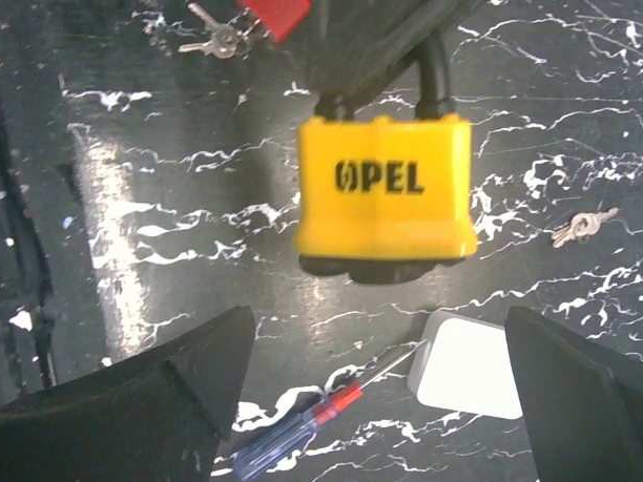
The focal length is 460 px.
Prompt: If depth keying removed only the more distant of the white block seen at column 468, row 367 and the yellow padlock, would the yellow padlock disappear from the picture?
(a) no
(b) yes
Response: a

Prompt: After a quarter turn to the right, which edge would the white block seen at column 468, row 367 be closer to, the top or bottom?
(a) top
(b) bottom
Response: b

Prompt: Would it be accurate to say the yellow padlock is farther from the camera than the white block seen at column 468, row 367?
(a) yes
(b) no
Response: b

